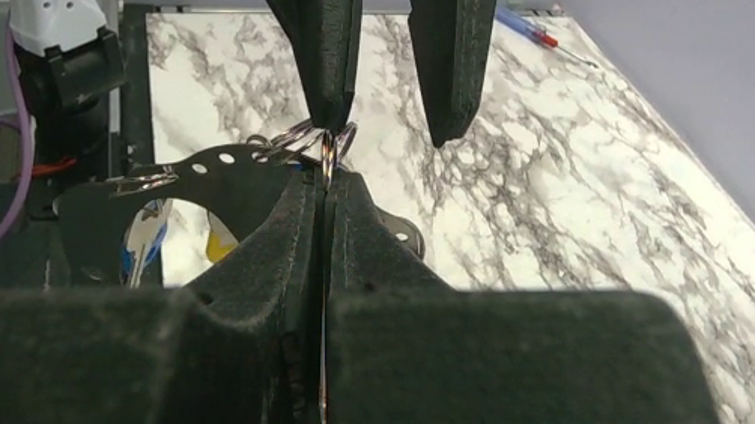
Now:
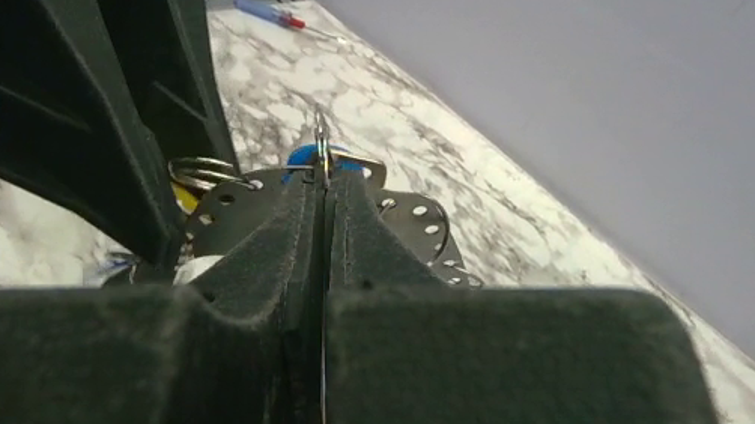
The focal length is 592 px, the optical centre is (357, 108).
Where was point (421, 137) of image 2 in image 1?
[661, 190]
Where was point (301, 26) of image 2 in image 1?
[553, 44]
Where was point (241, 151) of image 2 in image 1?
[468, 164]
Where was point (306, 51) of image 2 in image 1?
[553, 72]
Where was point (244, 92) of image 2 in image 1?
[483, 104]
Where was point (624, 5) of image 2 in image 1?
out of view
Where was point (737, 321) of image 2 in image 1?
out of view
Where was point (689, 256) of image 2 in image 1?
out of view
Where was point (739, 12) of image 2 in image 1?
out of view
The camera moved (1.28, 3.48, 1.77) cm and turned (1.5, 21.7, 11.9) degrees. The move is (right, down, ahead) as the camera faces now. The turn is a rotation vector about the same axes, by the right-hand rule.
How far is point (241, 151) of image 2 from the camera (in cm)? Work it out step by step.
Match in image 1: (468, 164)
Lens distortion: small
Without the rotation = (468, 164) rotated by (-1.5, -21.7, -11.9) degrees = (254, 179)
Parallax in y = 179 − 151 = 28 px
Pixels from centre = 179 − 108 = 71 px
Depth = (focal length × move down − pixels from centre × move ahead) ÷ parallax = (592 × 3.48 − 71 × 1.77) ÷ 28 = (2060.16 − 125.67) ÷ 28 = 1934.49 ÷ 28 = 69.1 cm
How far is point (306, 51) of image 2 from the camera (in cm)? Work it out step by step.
Match in image 1: (553, 72)
Lens distortion: small
Without the rotation = (553, 72) rotated by (-1.5, -21.7, -11.9) degrees = (314, 74)
Parallax in y = 74 − 51 = 23 px
Pixels from centre = 74 − 108 = -34 px
Depth = (focal length × move down − pixels from centre × move ahead) ÷ parallax = (592 × 3.48 − (-34) × 1.77) ÷ 23 = (2060.16 − (-60.18)) ÷ 23 = 2120.34 ÷ 23 = 92.2 cm
